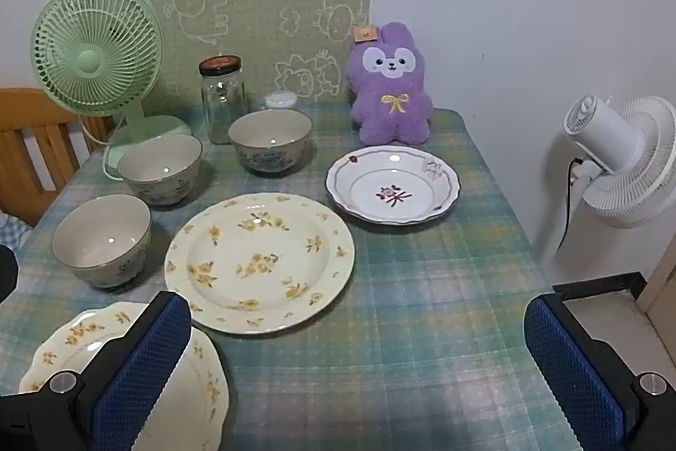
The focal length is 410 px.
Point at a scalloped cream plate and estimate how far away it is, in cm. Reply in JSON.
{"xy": [390, 185], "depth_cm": 56.5}
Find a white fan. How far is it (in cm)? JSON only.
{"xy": [640, 143], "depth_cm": 63.9}
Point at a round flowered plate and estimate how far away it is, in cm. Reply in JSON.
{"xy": [255, 265], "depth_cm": 43.4}
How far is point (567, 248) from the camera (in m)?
1.084
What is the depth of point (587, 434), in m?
0.064
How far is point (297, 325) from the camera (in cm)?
37.6
